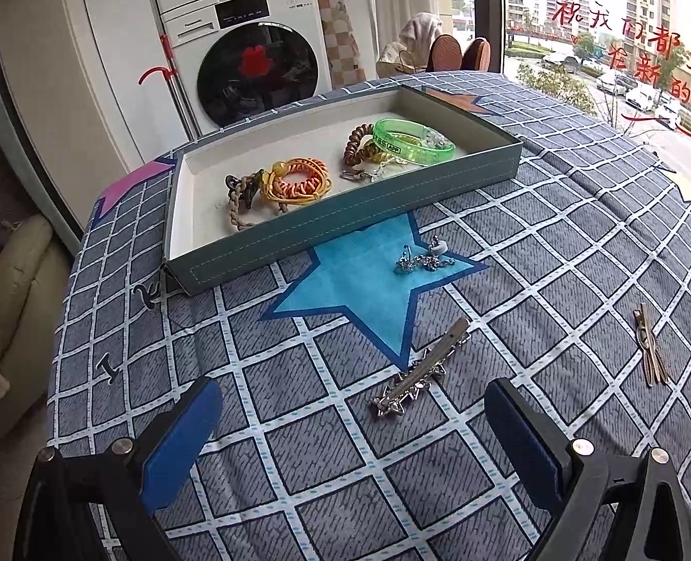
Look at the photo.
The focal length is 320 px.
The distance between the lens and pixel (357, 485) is 11.7 cm.
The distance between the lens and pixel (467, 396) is 13.6 cm.
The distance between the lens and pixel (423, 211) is 22.8 cm.
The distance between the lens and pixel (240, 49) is 91.6 cm.
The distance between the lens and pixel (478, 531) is 9.3 cm.
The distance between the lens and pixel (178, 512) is 11.2 cm.
